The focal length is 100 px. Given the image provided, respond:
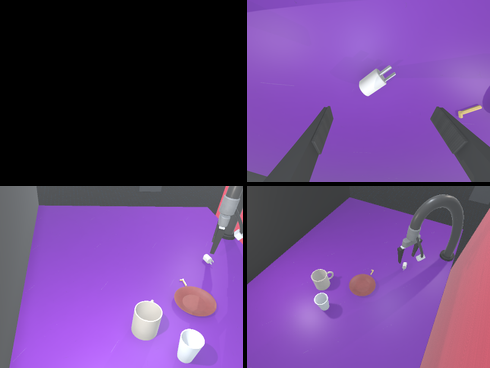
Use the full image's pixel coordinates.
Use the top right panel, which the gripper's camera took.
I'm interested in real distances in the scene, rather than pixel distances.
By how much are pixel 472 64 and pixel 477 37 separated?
0.039 m

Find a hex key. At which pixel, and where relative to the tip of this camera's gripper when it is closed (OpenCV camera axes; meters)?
(468,110), offset (0.187, 0.019, 0.107)

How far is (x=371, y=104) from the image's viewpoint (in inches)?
7.75

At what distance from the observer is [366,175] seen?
0.422 metres

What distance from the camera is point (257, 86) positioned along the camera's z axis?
170mm

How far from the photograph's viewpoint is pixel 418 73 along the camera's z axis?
16.1 centimetres

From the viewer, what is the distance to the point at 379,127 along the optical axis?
0.782ft

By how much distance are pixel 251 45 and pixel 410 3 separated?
0.677 ft

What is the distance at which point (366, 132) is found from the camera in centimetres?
25.0

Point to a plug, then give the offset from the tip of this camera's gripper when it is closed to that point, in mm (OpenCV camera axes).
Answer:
[374, 81], offset (-5, -33, 38)

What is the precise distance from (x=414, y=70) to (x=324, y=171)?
468 mm

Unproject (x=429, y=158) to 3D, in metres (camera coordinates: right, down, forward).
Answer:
(0.202, 0.225, 0.337)

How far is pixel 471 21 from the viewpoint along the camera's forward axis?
123mm

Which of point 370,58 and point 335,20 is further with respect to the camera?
point 370,58

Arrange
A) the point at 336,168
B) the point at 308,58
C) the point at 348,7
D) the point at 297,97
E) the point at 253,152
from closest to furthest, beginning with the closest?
the point at 348,7 < the point at 308,58 < the point at 297,97 < the point at 253,152 < the point at 336,168

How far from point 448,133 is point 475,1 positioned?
0.148 metres

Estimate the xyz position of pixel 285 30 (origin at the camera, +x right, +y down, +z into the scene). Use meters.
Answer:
(-0.102, -0.074, 0.126)

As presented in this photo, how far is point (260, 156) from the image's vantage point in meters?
0.310
